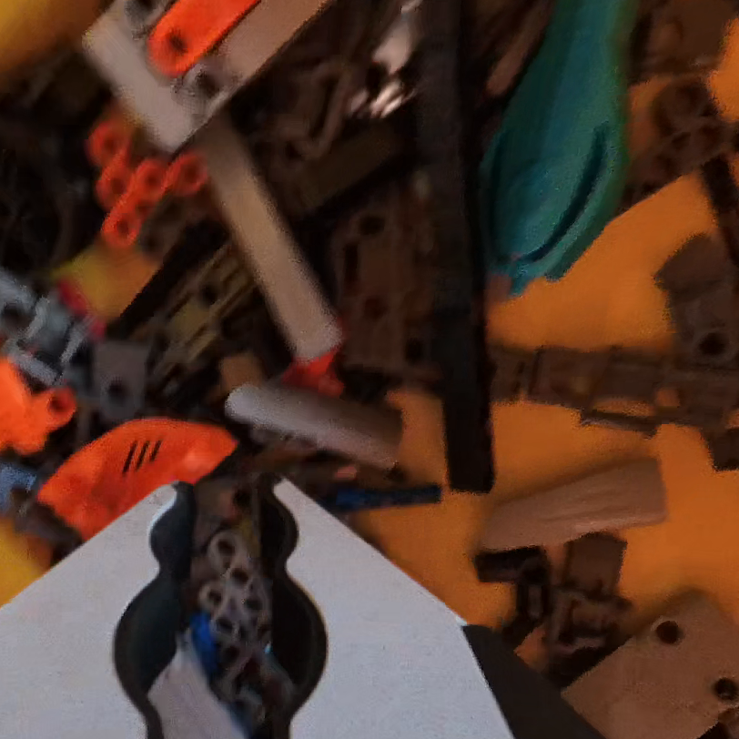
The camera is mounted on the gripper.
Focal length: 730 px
camera to point [476, 560] distance pls
Answer in m.
Answer: 0.170 m
Depth estimate for point [627, 364], please. Answer in m.
Answer: 0.166 m
Let me check the distance from point [627, 364] to point [299, 60]. Answer in m.
Answer: 0.086 m
